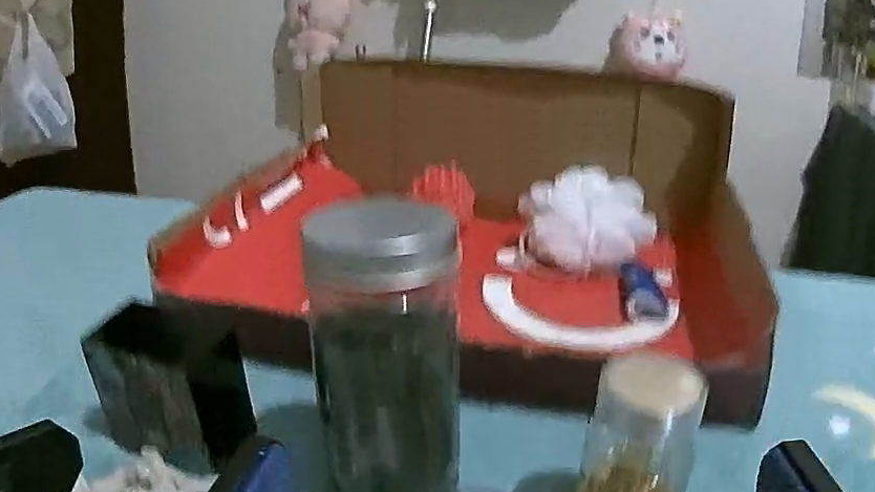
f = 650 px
If the camera pans right, does the white plush toy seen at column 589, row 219 leave the frame earlier or later than whatever is at the centre right now?
Answer: later
Taking max over x of the image's centre point and the white plush toy, which would be picked, the object or the centre?
Answer: the object
